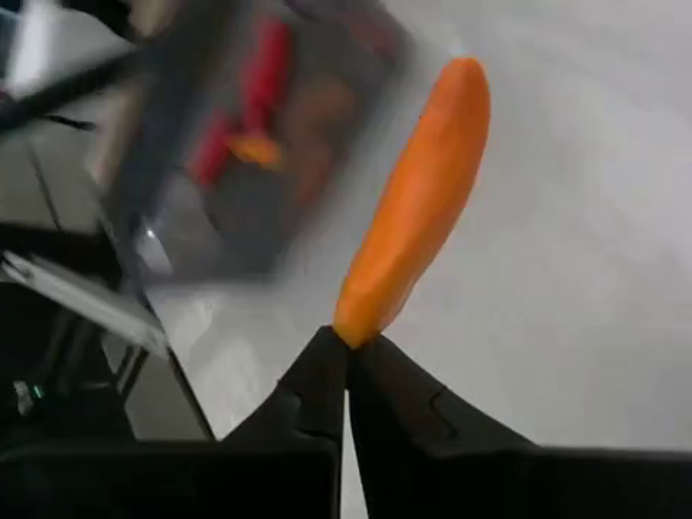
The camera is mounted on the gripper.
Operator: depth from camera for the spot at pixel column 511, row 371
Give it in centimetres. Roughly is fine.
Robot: 20 centimetres
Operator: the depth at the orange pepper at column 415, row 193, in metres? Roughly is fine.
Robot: 0.09 metres
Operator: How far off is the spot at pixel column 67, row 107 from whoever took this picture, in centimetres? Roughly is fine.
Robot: 32 centimetres
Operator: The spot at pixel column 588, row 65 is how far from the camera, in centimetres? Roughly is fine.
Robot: 19 centimetres
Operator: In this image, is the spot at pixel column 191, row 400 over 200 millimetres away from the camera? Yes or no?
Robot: yes
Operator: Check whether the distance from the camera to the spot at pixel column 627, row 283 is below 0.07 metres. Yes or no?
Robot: no
